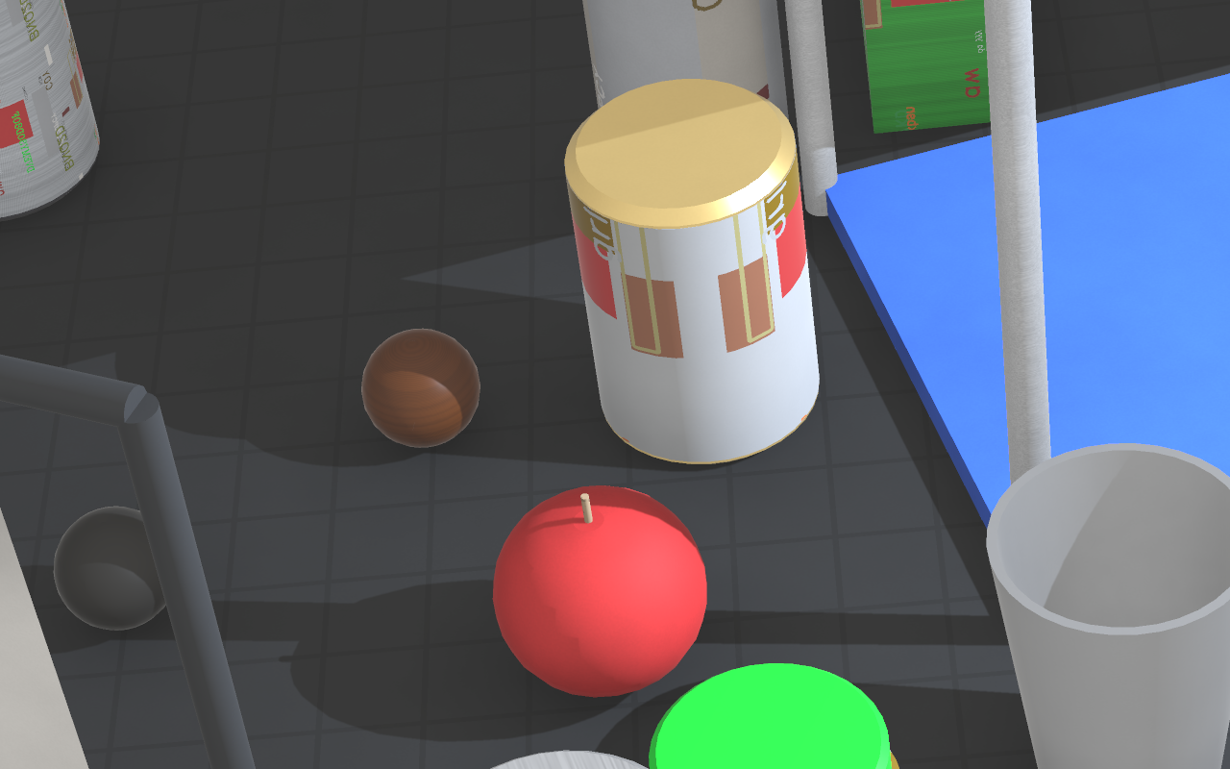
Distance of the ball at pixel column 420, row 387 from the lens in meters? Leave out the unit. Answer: 1.20
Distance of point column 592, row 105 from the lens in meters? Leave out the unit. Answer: 1.36
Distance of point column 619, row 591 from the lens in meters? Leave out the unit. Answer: 1.10
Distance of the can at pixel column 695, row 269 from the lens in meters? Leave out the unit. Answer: 1.15
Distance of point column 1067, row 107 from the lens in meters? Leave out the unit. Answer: 1.33
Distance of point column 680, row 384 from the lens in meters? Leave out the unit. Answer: 1.18
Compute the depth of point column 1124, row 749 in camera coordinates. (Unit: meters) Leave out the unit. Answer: 1.04
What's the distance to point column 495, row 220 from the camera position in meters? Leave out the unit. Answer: 1.32
